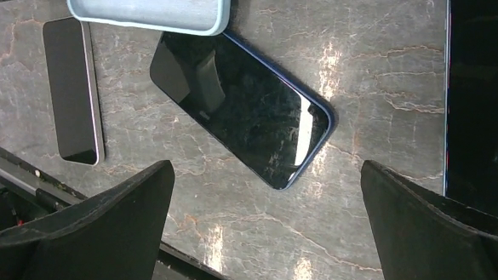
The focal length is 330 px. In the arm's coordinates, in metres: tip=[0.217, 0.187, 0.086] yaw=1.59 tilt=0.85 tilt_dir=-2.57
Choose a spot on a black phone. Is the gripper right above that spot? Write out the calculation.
Black phone: at (495, 142)
Where the gripper would land: (325, 137)
Offset right in the image ≈ 0.089 m
Offset up in the image ≈ 0.007 m
Image right, in the arm's axes = (cos(yaw), sin(yaw)) = (cos(1.59), sin(1.59)) = (-0.019, 1.000)
Image up, in the arm's axes = (-sin(yaw), cos(yaw)) = (-1.000, -0.019)
Move = offset right * image right + offset up * image up = 0.089 * (-0.019, 1.000) + 0.007 * (-1.000, -0.019) = (-0.009, 0.089) m
Target = tip + move = (0.217, 0.187) + (-0.009, 0.089) = (0.208, 0.276) m
Length of the move = sqrt((-0.009)^2 + 0.089^2) = 0.089 m
Lined up (within 0.02 m)? 0.089 >= 0.02, so no
